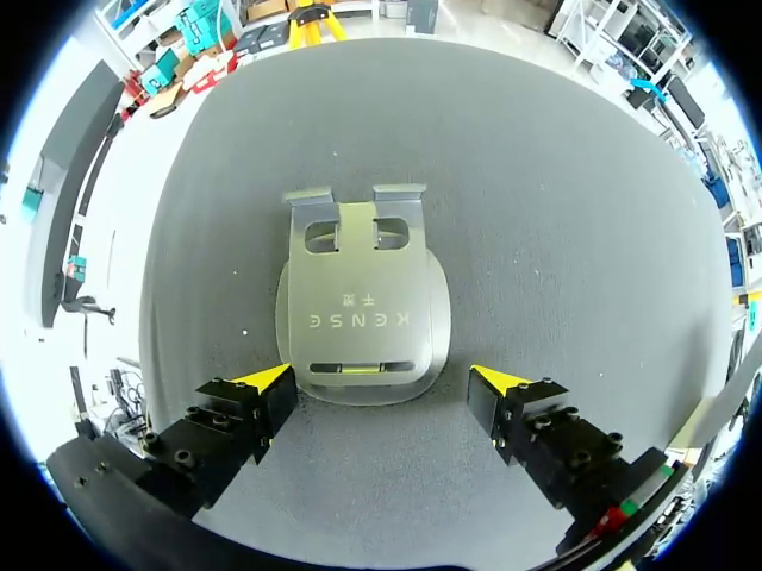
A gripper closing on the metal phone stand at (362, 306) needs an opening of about 8cm.
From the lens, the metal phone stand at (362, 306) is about 10cm away.
